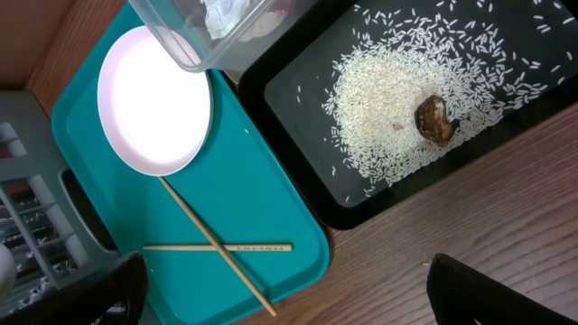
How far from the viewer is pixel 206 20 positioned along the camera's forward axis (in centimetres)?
32.0

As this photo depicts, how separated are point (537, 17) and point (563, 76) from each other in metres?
0.051

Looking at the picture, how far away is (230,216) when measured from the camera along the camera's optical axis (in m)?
0.372

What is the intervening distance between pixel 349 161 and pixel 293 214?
0.091 meters

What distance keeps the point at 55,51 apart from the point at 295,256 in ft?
1.569

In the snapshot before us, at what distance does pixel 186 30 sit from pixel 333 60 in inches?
6.40

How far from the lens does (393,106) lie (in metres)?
0.281

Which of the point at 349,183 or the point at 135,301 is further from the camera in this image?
the point at 349,183

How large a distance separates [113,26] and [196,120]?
0.172m

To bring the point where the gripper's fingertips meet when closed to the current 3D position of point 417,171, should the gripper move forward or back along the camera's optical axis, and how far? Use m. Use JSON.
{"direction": "forward", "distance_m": 0.186}

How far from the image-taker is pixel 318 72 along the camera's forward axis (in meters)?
0.303

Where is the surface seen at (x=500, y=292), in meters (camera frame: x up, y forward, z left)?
(-0.030, 0.067, -0.049)

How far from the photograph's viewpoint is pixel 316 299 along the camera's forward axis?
0.350 m

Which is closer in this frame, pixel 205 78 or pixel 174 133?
pixel 205 78

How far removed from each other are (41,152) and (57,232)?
134 mm

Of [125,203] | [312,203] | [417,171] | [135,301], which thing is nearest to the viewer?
[135,301]

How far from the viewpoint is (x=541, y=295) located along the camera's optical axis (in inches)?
10.31

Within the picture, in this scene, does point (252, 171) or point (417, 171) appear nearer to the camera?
point (417, 171)

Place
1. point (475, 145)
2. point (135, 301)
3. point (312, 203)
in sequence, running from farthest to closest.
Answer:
point (312, 203) → point (475, 145) → point (135, 301)

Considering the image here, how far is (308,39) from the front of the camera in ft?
0.974

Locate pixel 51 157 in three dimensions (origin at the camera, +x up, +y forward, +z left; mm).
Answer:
(6, 452, 365)

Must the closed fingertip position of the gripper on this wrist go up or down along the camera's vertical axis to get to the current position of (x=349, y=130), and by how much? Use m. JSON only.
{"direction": "up", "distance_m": 0.066}

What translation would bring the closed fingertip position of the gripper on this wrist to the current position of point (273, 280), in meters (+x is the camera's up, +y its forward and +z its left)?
(-0.113, 0.269, 0.016)

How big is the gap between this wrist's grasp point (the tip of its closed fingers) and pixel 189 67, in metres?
0.198

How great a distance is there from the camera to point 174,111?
37.6 cm

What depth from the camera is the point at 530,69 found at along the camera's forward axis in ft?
0.781

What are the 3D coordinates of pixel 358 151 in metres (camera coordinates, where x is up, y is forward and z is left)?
(0.010, 0.300, -0.074)
